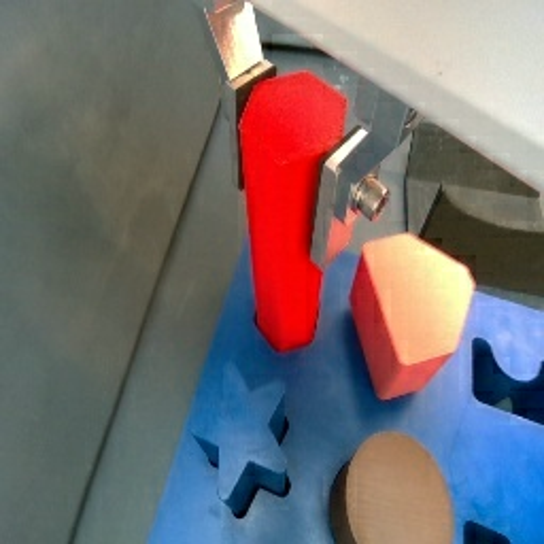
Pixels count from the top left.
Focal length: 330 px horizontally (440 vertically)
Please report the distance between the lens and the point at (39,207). Around 22.3 cm
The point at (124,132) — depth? Around 27.8 cm
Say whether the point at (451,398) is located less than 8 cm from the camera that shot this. No
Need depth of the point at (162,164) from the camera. Around 30.2 cm
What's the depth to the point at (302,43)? Around 40.8 cm
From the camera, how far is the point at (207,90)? Around 36.0 cm
